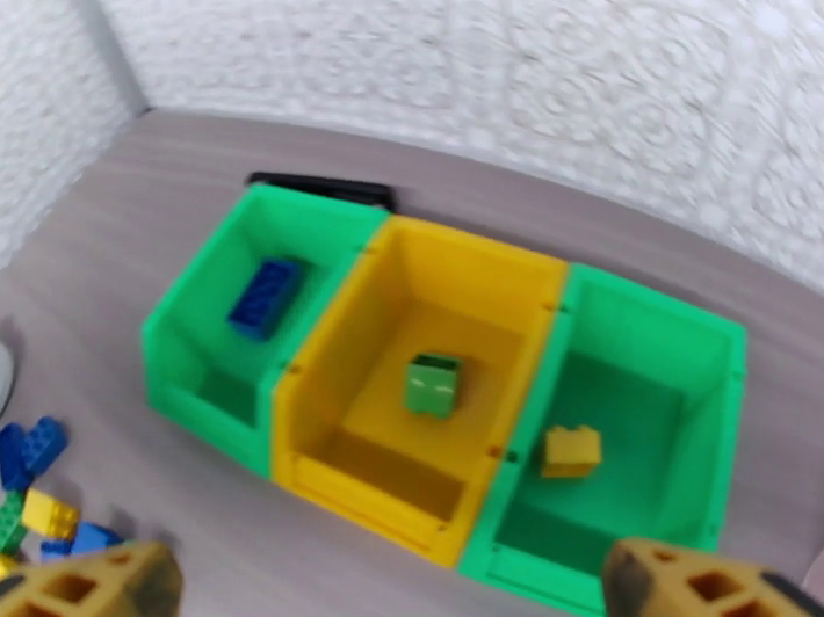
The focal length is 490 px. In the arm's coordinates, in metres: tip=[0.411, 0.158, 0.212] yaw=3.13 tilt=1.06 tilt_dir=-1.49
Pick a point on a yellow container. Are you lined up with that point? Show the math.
Yellow container: pixel (431, 288)
Where the gripper would land, going straight down: (452, 600)
Error right in the picture ≈ -0.003 m
Error up in the picture ≈ 0.209 m
Picture right, in the arm's axes = (cos(yaw), sin(yaw)) = (cos(3.13), sin(3.13)) = (-1.000, 0.012)
Picture up, in the arm's axes = (-sin(yaw), cos(yaw)) = (-0.012, -1.000)
Move = error right × picture right + error up × picture up = -0.003 × (-1.000, 0.012) + 0.209 × (-0.012, -1.000) = (0.000, -0.209) m
Target = tip + move = (0.411, 0.158) + (0.000, -0.209) = (0.411, -0.051) m
Distance to move = √(0.000² + (-0.209)²) = 0.209 m
Lined up (within 0.02 m)? 0.209 ≥ 0.02, so no
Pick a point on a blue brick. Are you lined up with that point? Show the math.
Blue brick: pixel (269, 294)
Where the gripper would land, going straight down: (452, 600)
Error right in the picture ≈ -0.128 m
Error up in the picture ≈ 0.222 m
Picture right, in the arm's axes = (cos(yaw), sin(yaw)) = (cos(3.13), sin(3.13)) = (-1.000, 0.012)
Picture up, in the arm's axes = (-sin(yaw), cos(yaw)) = (-0.012, -1.000)
Move = error right × picture right + error up × picture up = -0.128 × (-1.000, 0.012) + 0.222 × (-0.012, -1.000) = (0.125, -0.224) m
Target = tip + move = (0.411, 0.158) + (0.125, -0.224) = (0.536, -0.066) m
Distance to move = √(0.125² + (-0.224)²) = 0.257 m
Lined up (within 0.02 m)? 0.257 ≥ 0.02, so no
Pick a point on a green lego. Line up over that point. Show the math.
Green lego: pixel (431, 374)
Where the gripper would land, going straight down: (452, 600)
Error right in the picture ≈ -0.006 m
Error up in the picture ≈ 0.136 m
Picture right, in the arm's axes = (cos(yaw), sin(yaw)) = (cos(3.13), sin(3.13)) = (-1.000, 0.012)
Picture up, in the arm's axes = (-sin(yaw), cos(yaw)) = (-0.012, -1.000)
Move = error right × picture right + error up × picture up = -0.006 × (-1.000, 0.012) + 0.136 × (-0.012, -1.000) = (0.004, -0.136) m
Target = tip + move = (0.411, 0.158) + (0.004, -0.136) = (0.415, 0.022) m
Distance to move = √(0.004² + (-0.136)²) = 0.136 m
Lined up to begin with (within 0.02 m)? 0.136 ≥ 0.02, so no
